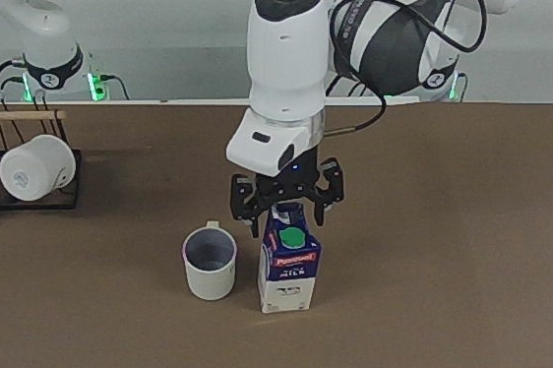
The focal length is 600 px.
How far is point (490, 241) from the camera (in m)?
1.051
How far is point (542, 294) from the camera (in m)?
0.993
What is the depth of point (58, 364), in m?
0.911
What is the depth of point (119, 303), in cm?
97.3
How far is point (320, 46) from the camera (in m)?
0.615
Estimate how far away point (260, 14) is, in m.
0.600
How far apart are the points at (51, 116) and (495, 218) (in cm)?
95.2
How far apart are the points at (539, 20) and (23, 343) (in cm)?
175.2
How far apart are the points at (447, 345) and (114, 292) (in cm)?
53.6
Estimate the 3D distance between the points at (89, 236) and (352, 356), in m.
0.487
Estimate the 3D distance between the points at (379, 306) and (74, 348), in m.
0.486
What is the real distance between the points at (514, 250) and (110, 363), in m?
0.700
